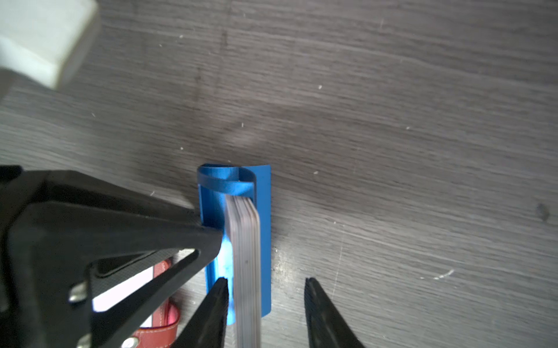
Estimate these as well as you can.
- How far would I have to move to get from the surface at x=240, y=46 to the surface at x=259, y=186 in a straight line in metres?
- 0.078 m
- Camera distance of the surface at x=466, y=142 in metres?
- 0.106 m
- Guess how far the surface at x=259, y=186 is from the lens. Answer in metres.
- 0.116 m
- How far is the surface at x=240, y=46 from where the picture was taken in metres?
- 0.114 m
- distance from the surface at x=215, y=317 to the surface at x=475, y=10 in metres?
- 0.176 m
